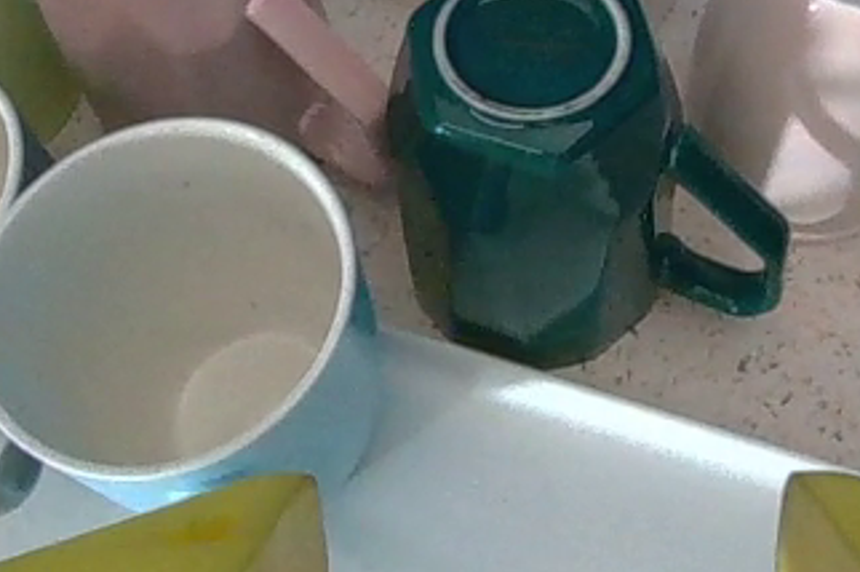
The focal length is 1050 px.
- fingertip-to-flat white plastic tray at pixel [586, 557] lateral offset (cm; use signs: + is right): 1.2
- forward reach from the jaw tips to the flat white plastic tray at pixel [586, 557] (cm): 14.0
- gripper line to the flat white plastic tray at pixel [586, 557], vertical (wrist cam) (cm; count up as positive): -16.0
